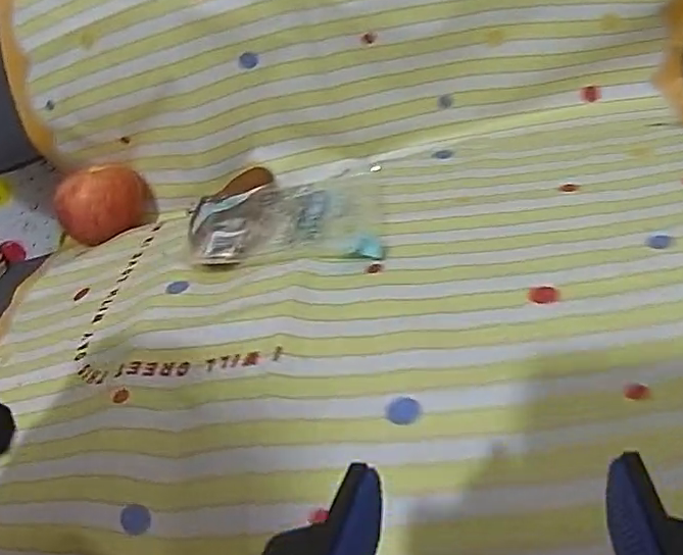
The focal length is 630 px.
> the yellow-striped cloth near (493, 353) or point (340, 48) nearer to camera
The yellow-striped cloth near (493, 353)
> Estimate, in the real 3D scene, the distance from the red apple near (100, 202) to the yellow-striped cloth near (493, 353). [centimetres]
About 37.2 cm
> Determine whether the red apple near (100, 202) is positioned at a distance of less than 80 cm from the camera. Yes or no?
Yes
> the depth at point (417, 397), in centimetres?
About 27.0 cm
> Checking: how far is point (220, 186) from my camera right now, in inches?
About 21.0 in
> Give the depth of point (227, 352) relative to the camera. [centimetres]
About 32.2 cm
